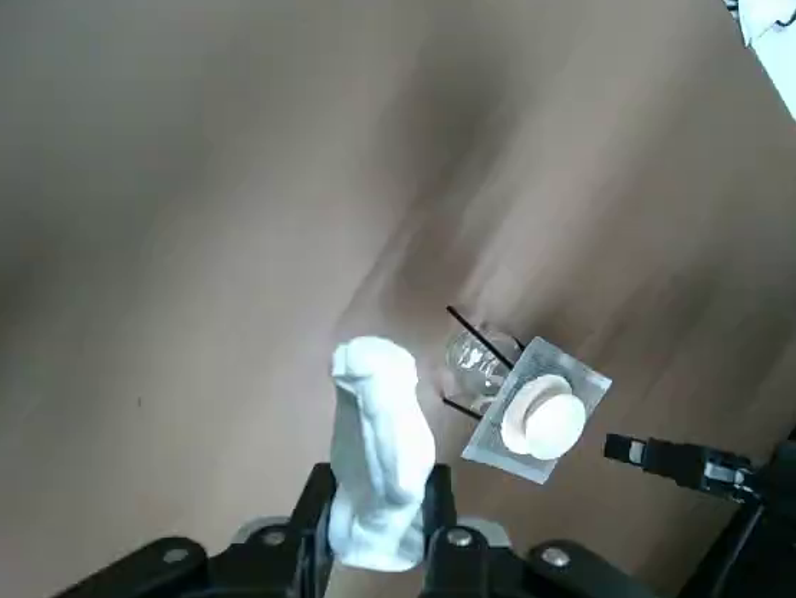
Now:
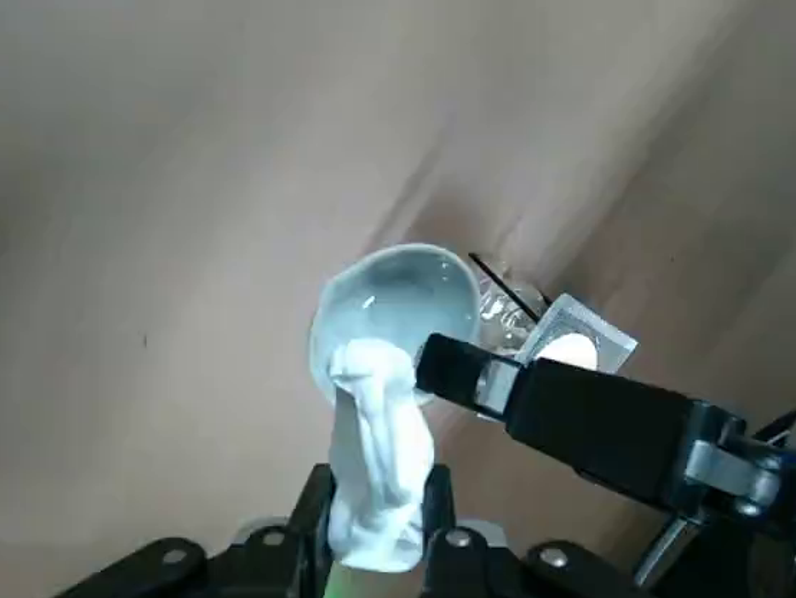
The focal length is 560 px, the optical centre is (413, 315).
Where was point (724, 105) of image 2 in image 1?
[676, 162]
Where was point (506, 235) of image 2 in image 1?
[482, 286]
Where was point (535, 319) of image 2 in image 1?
[510, 366]
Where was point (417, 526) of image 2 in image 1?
moved
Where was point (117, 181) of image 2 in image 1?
[117, 253]
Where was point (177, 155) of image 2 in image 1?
[173, 227]
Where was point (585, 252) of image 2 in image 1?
[557, 300]
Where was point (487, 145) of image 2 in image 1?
[459, 207]
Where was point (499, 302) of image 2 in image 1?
[477, 352]
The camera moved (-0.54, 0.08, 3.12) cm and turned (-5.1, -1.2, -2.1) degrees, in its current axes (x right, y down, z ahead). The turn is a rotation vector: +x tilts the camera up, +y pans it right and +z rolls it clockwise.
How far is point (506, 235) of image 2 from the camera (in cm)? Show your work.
Match in image 1: (482, 286)
Lens distortion: small
Without the rotation = (482, 286) rotated by (5.1, 1.2, 2.1) degrees = (497, 238)
Parallax in x = 497 - 506 = -9 px, too small to triangulate
Depth ≈ 54.3 cm
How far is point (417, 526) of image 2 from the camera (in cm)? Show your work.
Match in image 1: it moved, so can't triangulate
Depth ≈ 13.9 cm
